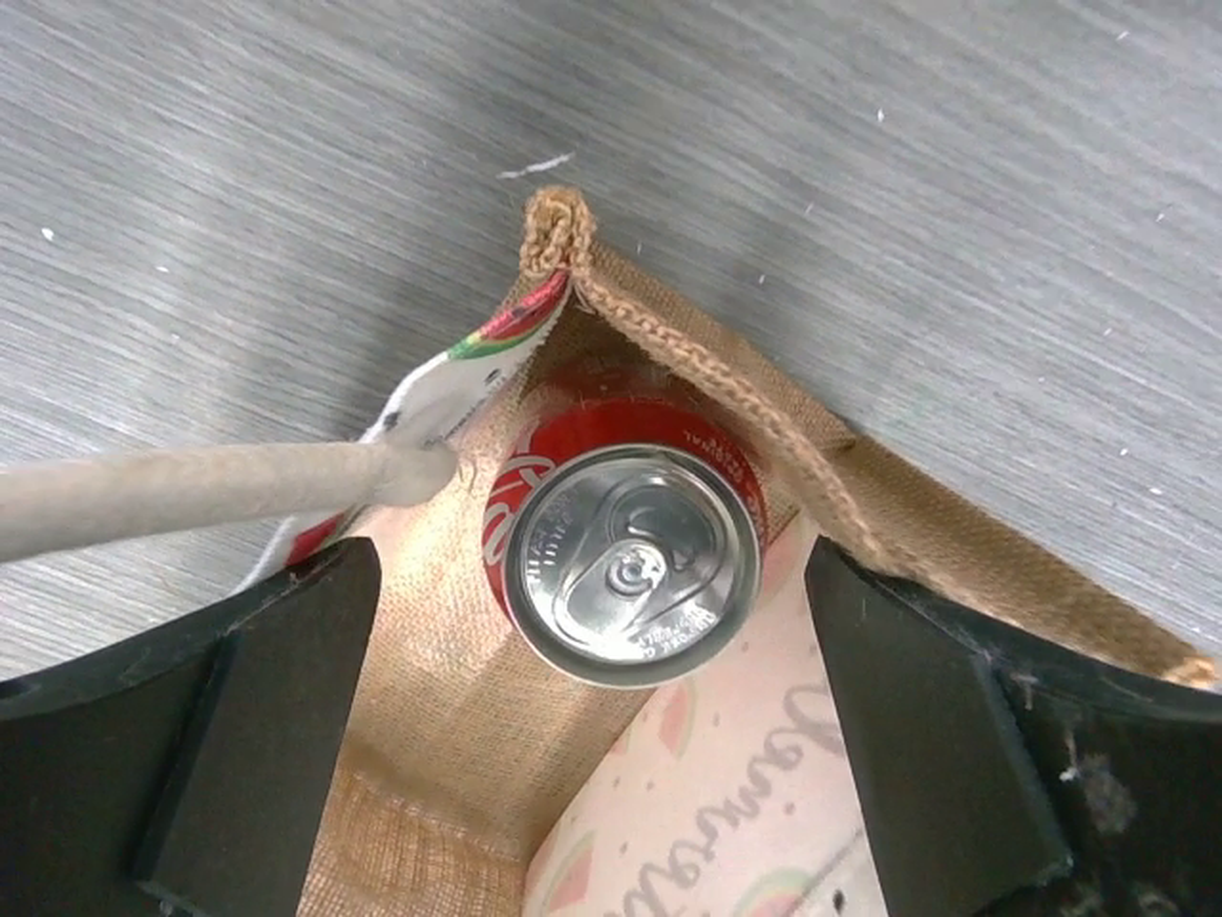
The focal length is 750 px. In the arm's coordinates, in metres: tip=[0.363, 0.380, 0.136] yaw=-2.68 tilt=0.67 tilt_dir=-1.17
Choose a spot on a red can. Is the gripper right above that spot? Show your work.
Red can: at (625, 526)
Going straight down, the gripper lands at: (587, 537)
Offset right in the picture ~ 0.008 m
Offset up in the picture ~ 0.003 m
Picture right, in the arm's axes = (cos(yaw), sin(yaw)) = (cos(-2.68), sin(-2.68)) = (-0.895, -0.445)
Picture up, in the arm's axes = (-sin(yaw), cos(yaw)) = (0.445, -0.895)
Move = offset right * picture right + offset up * picture up = 0.008 * (-0.895, -0.445) + 0.003 * (0.445, -0.895) = (-0.006, -0.006) m
Target = tip + move = (0.363, 0.380) + (-0.006, -0.006) = (0.357, 0.374) m
Distance to move = sqrt((-0.006)**2 + (-0.006)**2) = 0.008 m
Lined up (within 0.02 m)? 0.008 < 0.02, so yes
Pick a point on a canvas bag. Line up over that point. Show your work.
Canvas bag: at (472, 744)
Going straight down, the gripper lands at: (587, 537)
Offset right in the picture ~ -0.043 m
Offset up in the picture ~ -0.117 m
Picture right, in the arm's axes = (cos(yaw), sin(yaw)) = (cos(-2.68), sin(-2.68)) = (-0.895, -0.445)
Picture up, in the arm's axes = (-sin(yaw), cos(yaw)) = (0.445, -0.895)
Move = offset right * picture right + offset up * picture up = -0.043 * (-0.895, -0.445) + (-0.117) * (0.445, -0.895) = (-0.014, 0.124) m
Target = tip + move = (0.363, 0.380) + (-0.014, 0.124) = (0.349, 0.504) m
Distance to move = sqrt((-0.014)**2 + 0.124**2) = 0.125 m
Lined up before moving (within 0.02 m)? 0.125 >= 0.02, so no
